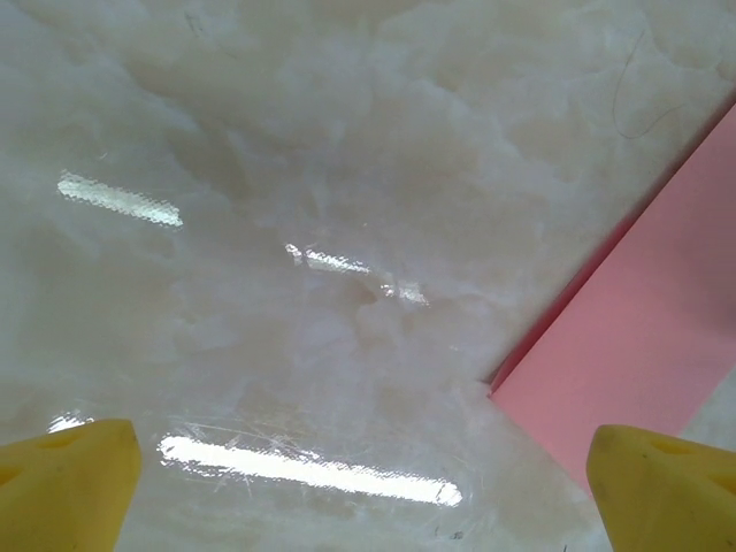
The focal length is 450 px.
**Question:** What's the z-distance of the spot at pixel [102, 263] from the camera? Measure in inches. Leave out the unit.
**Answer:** 5.4

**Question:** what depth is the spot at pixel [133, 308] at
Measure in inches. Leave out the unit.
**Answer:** 5.6

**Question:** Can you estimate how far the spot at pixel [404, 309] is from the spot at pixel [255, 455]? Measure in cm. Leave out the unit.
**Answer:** 7.4

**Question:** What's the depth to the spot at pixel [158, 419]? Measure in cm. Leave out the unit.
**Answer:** 14.9

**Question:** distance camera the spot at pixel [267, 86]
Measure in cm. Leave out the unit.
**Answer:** 14.3

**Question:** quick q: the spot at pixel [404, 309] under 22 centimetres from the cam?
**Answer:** Yes

